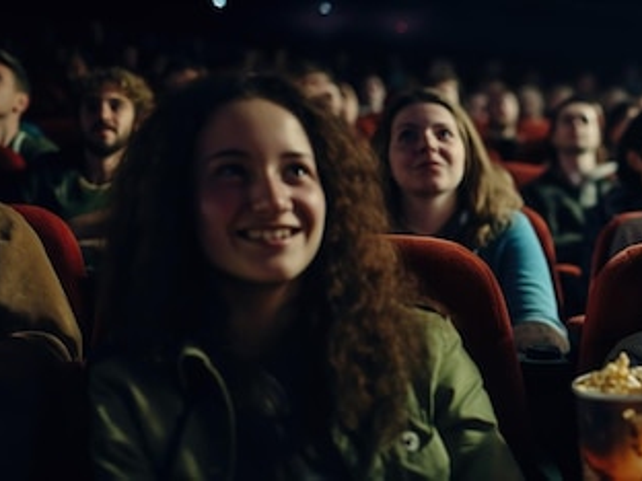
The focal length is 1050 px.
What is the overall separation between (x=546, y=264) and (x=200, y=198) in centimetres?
109

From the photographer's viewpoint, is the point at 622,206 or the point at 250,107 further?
the point at 622,206

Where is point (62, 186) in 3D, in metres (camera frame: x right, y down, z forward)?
(-0.68, -0.15, 2.90)

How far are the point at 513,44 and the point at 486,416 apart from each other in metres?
8.32

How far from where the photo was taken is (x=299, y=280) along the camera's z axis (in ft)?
3.82

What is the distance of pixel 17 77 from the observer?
362cm

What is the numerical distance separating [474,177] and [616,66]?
7442mm

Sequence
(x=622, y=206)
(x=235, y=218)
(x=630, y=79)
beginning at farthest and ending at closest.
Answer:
(x=630, y=79) → (x=622, y=206) → (x=235, y=218)

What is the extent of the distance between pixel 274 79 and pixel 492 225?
99 cm

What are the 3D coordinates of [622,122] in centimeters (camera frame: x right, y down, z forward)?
(112, -44, 381)

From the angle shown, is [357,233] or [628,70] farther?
[628,70]

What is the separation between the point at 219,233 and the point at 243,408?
178 millimetres

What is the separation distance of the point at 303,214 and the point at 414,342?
18 centimetres

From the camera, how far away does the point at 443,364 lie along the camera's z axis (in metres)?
1.13

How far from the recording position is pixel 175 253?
110cm

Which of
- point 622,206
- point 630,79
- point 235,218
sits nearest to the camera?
point 235,218

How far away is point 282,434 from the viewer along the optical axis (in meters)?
1.07

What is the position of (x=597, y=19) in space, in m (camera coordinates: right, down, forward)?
(2.39, -1.92, 8.90)

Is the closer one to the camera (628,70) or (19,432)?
(19,432)

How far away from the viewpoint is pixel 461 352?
1164mm

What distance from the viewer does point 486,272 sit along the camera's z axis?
4.57 feet

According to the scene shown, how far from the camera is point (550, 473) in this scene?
4.05 ft

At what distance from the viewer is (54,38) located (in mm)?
6947
